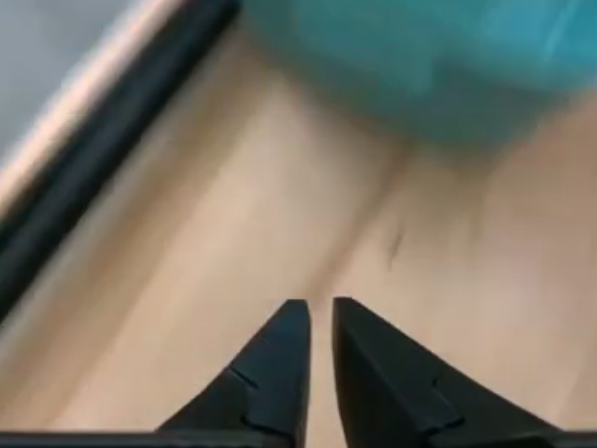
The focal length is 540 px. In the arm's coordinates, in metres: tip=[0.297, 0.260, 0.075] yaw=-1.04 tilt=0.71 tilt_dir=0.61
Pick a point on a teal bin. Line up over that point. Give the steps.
Teal bin: at (455, 27)
Spot straight below the gripper: (323, 371)
Gap right in the image ≈ 0.035 m
Gap up in the image ≈ 0.076 m
Image right, in the arm's axes = (cos(yaw), sin(yaw)) = (cos(-1.04), sin(-1.04)) = (0.506, -0.862)
Image up, in the arm's axes = (-sin(yaw), cos(yaw)) = (0.862, 0.506)
Move = gap right × image right + gap up × image up = 0.035 × (0.506, -0.862) + 0.076 × (0.862, 0.506) = (0.083, 0.008) m
Goal = tip + move = (0.297, 0.260) + (0.083, 0.008) = (0.380, 0.268) m
Length of the move = √(0.083² + 0.008²) = 0.083 m
Lined up before moving (within 0.02 m)? 0.083 ≥ 0.02, so no
